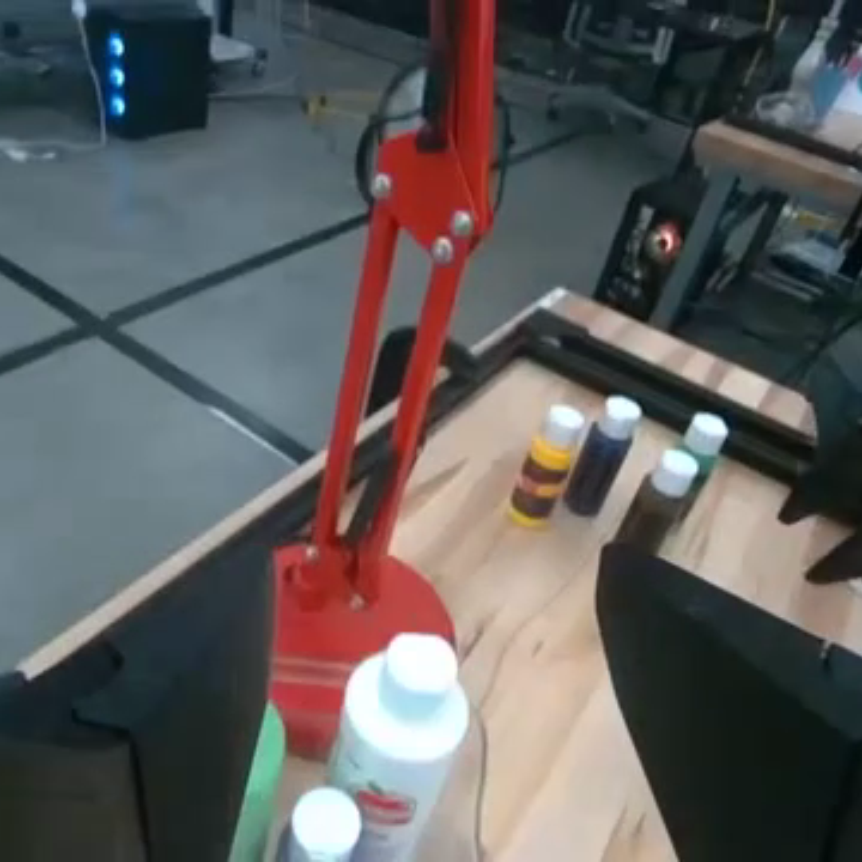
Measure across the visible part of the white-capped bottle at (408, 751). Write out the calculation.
Real span ≈ 4.4 cm
Opposite edges: (338, 735), (450, 761)
Apparent span = √((450 - 338)² + (761 - 735)²) = 115 px
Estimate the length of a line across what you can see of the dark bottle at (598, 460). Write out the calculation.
Real span ≈ 10.1 cm
Opposite edges: (575, 510), (629, 398)
Apparent span = √((629 - 575)² + (510 - 398)²) = 124 px
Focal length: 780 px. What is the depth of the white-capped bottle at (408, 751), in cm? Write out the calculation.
Depth = focal length · real span / apparent span = 780 · 4.4 / 115 = 29.8 cm
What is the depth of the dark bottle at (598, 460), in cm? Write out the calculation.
Depth = focal length · real span / apparent span = 780 · 10.1 / 124 = 63.5 cm
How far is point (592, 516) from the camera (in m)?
0.632
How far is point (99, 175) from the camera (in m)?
3.110
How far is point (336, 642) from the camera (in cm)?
45.7
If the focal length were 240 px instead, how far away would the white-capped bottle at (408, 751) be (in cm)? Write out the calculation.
Depth = focal length · real span / apparent span = 240 · 4.4 / 115 = 9.2 cm
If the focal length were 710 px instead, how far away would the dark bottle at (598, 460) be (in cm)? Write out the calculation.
Depth = focal length · real span / apparent span = 710 · 10.1 / 124 = 57.8 cm
